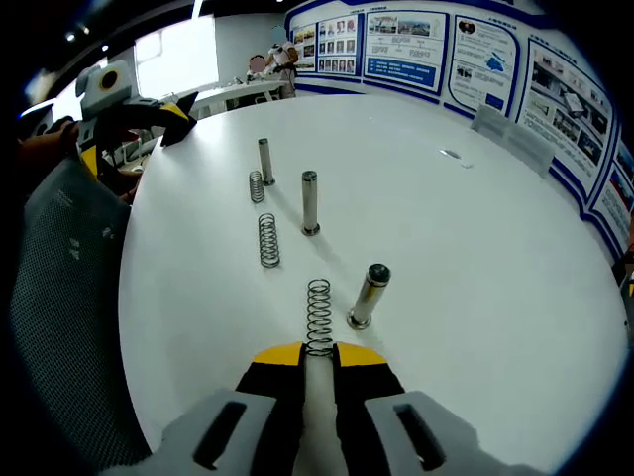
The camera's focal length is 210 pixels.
The z-distance from the camera to the spot at column 343, row 241 is 0.18m.
Relative to the camera, the spot at column 315, row 190 sits at a depth of 0.16m.
The distance from the camera to the spot at column 496, row 224 is 0.21m.
Of the spot at column 365, row 353 and the spot at column 174, row 269, the lower depth value goes to the spot at column 365, row 353.
Between the spot at column 318, row 176 and the spot at column 267, row 94, the one closer to the camera is the spot at column 318, row 176.
